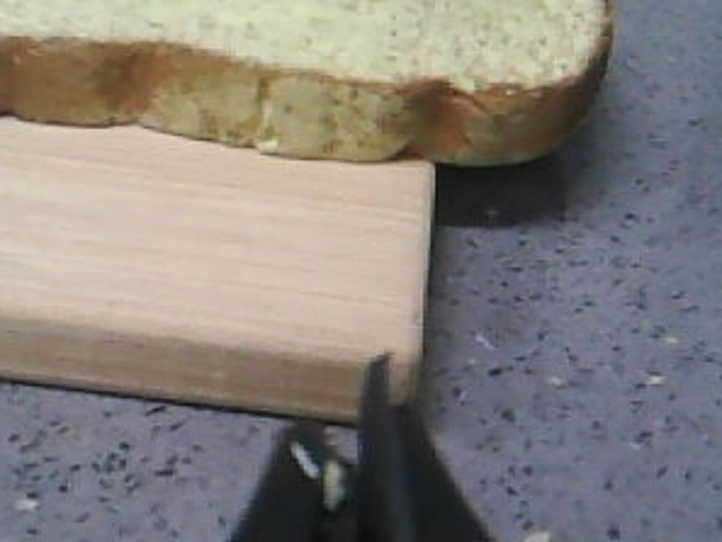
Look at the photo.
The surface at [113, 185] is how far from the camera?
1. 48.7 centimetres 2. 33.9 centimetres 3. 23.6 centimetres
3
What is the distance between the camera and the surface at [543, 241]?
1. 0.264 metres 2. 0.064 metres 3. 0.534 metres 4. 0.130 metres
1
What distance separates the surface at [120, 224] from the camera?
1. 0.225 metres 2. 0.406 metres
1
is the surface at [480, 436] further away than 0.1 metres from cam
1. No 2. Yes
2
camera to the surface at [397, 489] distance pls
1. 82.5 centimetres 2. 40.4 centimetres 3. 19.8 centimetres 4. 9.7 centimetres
4
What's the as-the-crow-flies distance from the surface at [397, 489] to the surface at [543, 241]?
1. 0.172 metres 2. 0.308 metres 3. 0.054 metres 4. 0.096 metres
1
